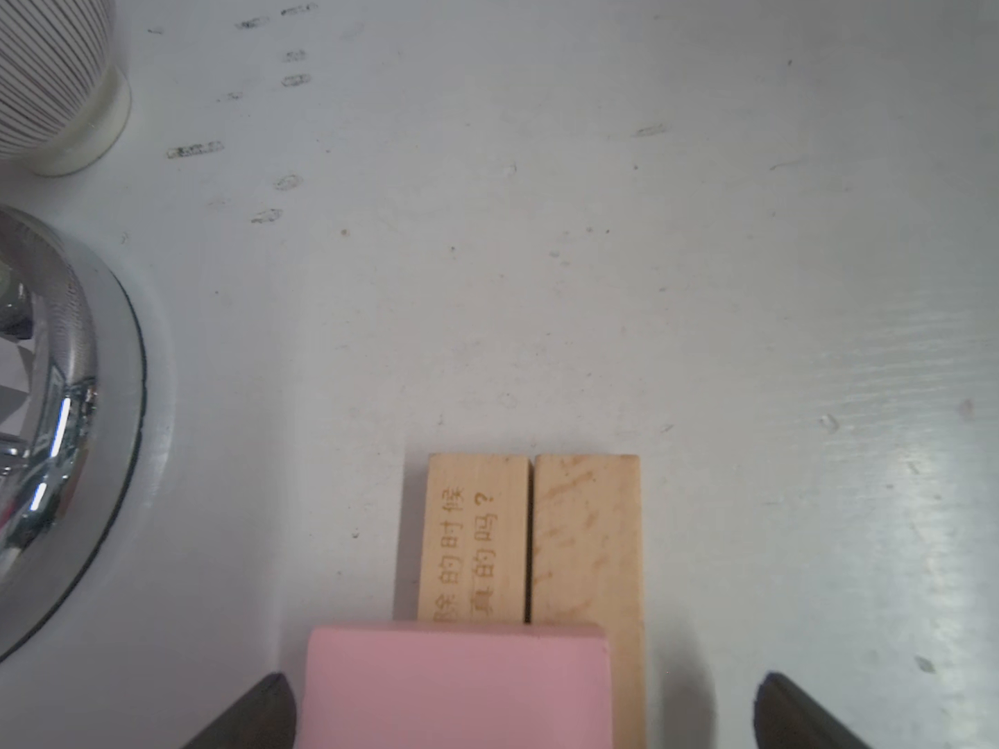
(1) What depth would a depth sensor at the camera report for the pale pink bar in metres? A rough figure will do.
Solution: The pale pink bar lies at roughly 0.09 m from the camera.
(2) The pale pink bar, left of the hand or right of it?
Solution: With the gripper as reference, the pale pink bar sits to the left.
